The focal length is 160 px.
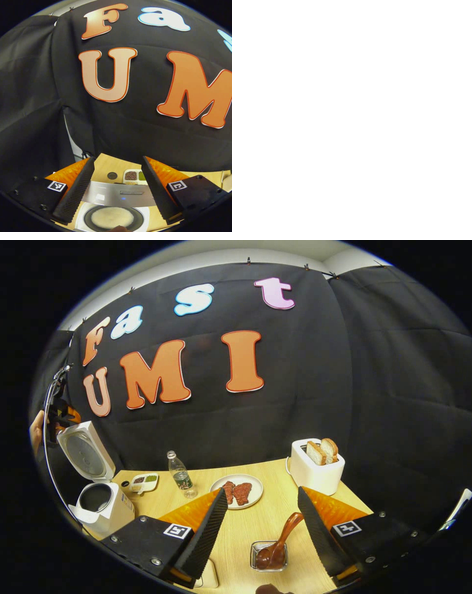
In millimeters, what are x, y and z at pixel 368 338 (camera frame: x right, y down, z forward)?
(582, -426, 442)

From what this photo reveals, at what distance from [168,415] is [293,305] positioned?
826 millimetres

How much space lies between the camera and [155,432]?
2.305ft

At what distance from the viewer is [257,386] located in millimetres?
652

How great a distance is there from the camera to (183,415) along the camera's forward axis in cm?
68.1

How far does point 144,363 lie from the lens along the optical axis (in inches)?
23.29

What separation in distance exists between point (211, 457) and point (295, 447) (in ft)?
1.377

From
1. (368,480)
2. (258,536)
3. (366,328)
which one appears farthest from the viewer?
(368,480)

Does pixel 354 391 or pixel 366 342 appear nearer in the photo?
pixel 366 342

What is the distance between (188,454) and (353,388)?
0.924 metres

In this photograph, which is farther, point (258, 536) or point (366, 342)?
point (366, 342)

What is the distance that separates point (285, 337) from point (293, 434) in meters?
0.521

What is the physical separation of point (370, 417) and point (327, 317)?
61.8 centimetres

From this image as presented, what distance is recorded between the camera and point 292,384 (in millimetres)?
652

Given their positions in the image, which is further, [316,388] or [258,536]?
[316,388]

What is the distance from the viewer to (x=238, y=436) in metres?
0.721

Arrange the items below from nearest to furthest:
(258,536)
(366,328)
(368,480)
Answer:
(258,536) < (366,328) < (368,480)

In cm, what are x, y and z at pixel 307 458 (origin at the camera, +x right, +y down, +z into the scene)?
(21.2, 14.3, 42.4)

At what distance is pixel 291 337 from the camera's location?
585 mm

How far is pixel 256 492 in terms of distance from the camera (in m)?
0.503

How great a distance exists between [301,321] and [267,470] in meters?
0.799

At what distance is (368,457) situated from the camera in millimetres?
548

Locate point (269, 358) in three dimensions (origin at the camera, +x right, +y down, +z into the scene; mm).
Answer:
(137, -284, 614)
